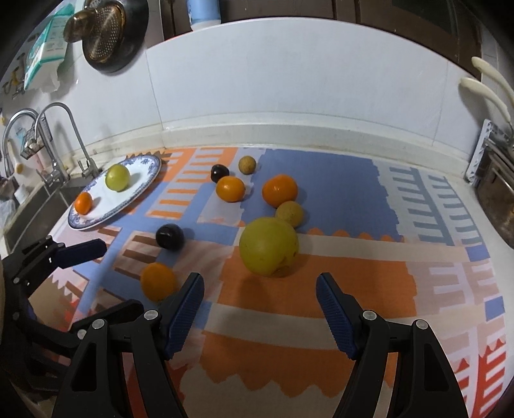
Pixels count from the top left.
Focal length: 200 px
> Which side of centre, right or left, is the only one the part of the plate at (109, 202) is absent from?
Right
> Suppose the image is mirrored across its horizontal midline. Is the plate at (109, 202) then left or right of centre?
Left
